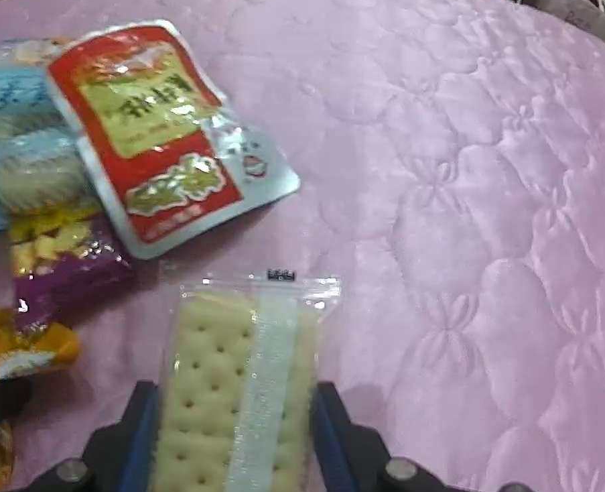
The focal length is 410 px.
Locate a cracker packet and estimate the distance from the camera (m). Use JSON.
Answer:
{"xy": [234, 434], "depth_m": 0.096}

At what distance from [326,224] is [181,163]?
6.7cm

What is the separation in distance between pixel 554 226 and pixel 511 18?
26.0cm

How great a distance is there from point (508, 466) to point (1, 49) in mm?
341

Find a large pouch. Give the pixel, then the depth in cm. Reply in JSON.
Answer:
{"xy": [153, 133], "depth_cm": 16.3}

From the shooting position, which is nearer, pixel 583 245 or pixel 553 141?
pixel 583 245

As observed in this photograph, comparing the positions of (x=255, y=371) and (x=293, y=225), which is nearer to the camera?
(x=255, y=371)

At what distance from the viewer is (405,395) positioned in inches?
5.55

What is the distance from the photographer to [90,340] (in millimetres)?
140

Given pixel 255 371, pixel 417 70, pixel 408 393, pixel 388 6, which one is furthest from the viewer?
pixel 388 6

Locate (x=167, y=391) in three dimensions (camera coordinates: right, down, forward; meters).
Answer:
(-0.035, 0.039, 0.100)

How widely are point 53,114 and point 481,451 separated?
0.24 meters

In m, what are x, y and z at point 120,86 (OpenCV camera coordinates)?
(-0.084, -0.079, 0.173)

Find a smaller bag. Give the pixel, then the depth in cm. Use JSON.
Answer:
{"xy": [66, 260], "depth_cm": 14.6}

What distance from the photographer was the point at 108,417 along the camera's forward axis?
4.95 inches

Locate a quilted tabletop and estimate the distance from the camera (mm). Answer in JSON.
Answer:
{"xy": [468, 166], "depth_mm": 204}

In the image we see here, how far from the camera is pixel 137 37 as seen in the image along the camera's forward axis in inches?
7.59

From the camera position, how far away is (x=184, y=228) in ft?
0.51

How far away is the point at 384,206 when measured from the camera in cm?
18.4

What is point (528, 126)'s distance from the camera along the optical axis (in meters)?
0.23

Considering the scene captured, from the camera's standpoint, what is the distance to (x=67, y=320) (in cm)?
14.3
